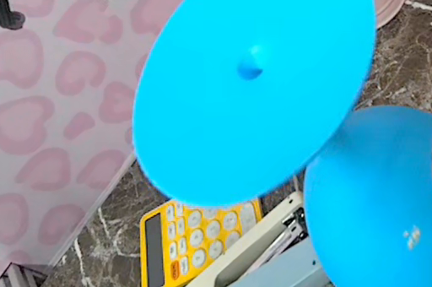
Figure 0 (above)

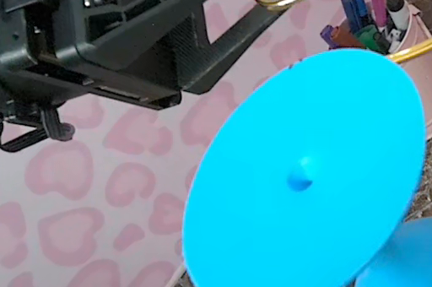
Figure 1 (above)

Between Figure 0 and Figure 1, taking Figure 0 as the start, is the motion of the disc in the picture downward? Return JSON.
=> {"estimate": "yes"}
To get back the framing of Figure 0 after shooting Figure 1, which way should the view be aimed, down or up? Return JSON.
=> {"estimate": "down"}
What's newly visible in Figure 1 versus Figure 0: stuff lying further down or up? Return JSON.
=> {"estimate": "up"}
